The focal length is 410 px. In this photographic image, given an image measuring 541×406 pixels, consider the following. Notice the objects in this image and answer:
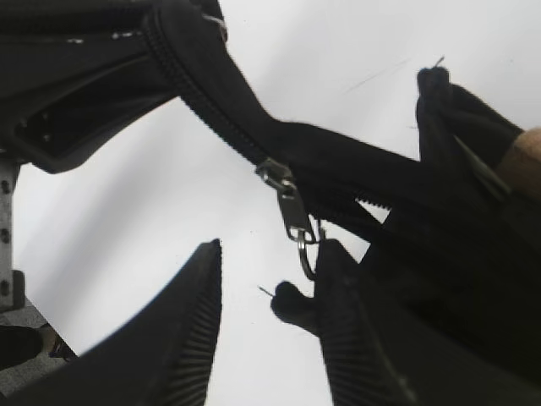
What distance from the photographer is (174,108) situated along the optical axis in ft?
1.27

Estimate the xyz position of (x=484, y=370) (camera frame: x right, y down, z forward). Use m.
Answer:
(0.032, 0.027, 0.063)

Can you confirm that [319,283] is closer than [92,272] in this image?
Yes

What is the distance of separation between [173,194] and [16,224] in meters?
0.20

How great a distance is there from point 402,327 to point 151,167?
0.34m

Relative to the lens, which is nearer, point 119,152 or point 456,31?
point 456,31

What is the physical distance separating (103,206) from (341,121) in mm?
241

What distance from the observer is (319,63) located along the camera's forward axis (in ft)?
1.11

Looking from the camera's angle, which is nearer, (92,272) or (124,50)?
(124,50)

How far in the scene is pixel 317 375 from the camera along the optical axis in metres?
0.30

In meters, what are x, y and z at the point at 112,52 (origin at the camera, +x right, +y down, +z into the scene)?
(-0.047, -0.040, 0.122)

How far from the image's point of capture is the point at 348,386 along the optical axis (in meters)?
0.08

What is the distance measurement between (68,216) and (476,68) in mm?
384

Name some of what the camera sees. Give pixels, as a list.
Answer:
- zipper (212,105)

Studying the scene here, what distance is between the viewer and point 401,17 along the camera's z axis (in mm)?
316

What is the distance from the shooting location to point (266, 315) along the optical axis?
0.33 m

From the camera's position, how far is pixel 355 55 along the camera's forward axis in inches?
12.84

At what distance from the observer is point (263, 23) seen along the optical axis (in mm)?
363
